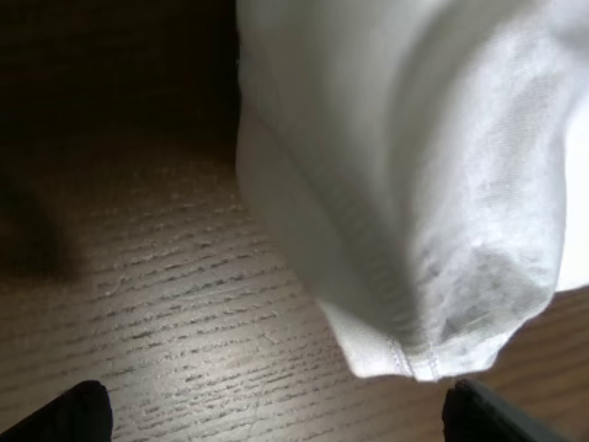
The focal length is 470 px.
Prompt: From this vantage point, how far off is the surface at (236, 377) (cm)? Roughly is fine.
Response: 14 cm or so.

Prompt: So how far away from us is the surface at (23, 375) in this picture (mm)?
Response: The depth is 120 mm.

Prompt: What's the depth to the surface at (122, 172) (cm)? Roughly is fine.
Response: 12 cm.

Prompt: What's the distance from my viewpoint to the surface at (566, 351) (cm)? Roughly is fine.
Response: 19 cm or so.

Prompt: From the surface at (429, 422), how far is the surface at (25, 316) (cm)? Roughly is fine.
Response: Roughly 14 cm.

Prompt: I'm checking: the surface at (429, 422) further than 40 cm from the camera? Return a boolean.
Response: False

